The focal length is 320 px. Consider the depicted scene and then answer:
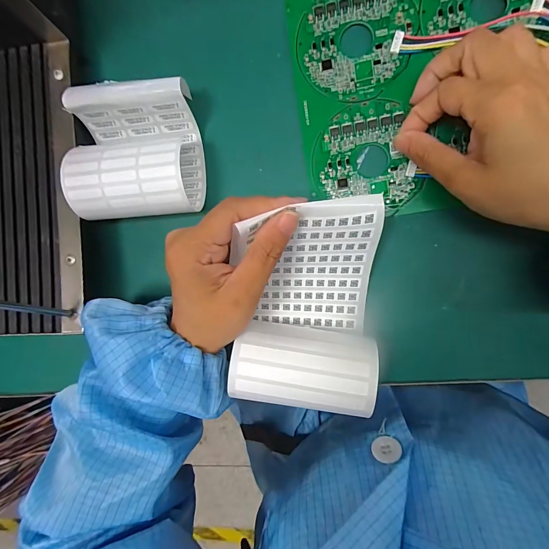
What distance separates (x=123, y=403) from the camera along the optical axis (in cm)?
20.9

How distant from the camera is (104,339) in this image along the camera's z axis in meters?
0.183

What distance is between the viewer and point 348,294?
0.767ft

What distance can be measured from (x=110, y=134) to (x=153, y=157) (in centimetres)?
7.1

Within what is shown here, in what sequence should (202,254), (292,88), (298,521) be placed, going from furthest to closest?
(292,88) → (298,521) → (202,254)

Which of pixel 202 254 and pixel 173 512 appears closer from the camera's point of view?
pixel 202 254

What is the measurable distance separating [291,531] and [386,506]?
0.061 metres

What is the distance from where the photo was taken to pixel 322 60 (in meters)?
0.232

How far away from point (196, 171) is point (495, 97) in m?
0.194

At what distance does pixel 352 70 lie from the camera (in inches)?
9.03

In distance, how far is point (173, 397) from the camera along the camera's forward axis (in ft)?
0.597

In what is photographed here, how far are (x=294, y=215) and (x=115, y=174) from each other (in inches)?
4.91

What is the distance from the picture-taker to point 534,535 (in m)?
0.166

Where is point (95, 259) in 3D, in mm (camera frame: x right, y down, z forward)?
(-136, -11, 244)

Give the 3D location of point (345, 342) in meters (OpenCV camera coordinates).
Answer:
(0.047, 0.045, 0.212)

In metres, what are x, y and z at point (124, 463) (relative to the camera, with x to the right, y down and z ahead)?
(-0.099, 0.124, 0.213)

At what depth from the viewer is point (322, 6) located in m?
0.229

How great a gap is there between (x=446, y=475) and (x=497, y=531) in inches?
1.36

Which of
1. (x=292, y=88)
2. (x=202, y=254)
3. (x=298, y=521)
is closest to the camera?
(x=202, y=254)

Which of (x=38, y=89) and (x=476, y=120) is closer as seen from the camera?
(x=476, y=120)

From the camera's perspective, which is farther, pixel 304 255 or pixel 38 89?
pixel 38 89

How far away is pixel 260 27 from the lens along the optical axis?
0.788ft

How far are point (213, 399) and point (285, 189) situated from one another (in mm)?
155
